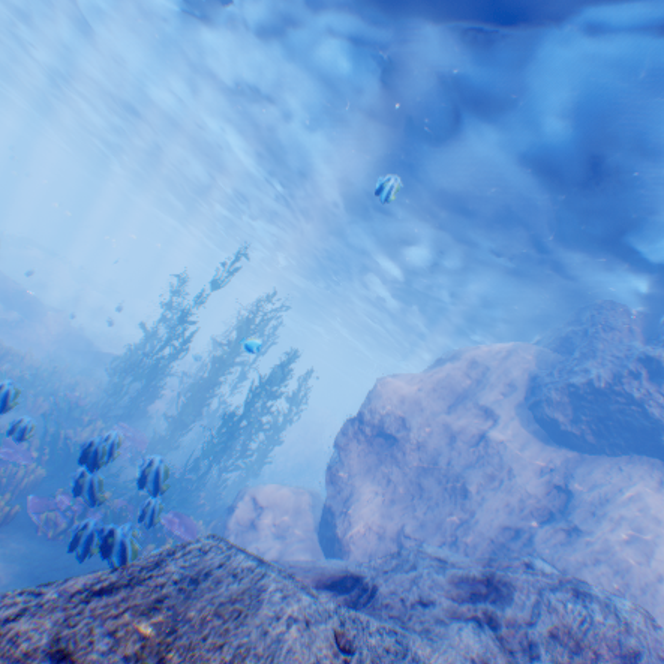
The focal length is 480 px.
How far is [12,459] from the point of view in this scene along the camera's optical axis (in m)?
11.8

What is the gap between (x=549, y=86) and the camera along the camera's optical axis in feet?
27.8

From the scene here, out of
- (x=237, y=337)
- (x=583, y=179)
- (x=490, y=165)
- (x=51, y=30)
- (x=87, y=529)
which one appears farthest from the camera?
(x=51, y=30)

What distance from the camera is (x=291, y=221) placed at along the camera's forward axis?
26.0 m

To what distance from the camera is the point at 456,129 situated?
11.2 metres

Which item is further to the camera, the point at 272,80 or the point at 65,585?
the point at 272,80

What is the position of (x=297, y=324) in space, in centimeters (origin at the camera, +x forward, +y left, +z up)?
(6593, 439, 133)

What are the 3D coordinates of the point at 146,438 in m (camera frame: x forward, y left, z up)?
(16.10, 5.83, -3.29)

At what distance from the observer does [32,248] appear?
40.7m

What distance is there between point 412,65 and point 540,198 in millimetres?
4549

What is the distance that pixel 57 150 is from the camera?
5711 centimetres

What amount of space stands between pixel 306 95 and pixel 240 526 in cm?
1231

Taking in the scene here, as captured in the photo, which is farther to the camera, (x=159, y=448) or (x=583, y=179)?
(x=159, y=448)

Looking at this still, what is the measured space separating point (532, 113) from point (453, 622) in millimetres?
9061

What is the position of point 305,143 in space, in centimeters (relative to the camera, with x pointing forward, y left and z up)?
(1675, 91, 682)

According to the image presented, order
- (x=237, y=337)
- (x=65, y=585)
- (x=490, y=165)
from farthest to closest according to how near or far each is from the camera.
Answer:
(x=237, y=337) > (x=490, y=165) > (x=65, y=585)

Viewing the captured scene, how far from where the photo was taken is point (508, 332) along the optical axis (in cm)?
2098

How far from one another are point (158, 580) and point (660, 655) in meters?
5.81

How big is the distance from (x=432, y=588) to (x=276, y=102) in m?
14.5

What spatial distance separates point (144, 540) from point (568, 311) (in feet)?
46.0

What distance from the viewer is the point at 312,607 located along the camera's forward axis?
11.6ft

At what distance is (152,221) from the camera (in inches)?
2441

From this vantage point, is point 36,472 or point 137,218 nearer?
point 36,472
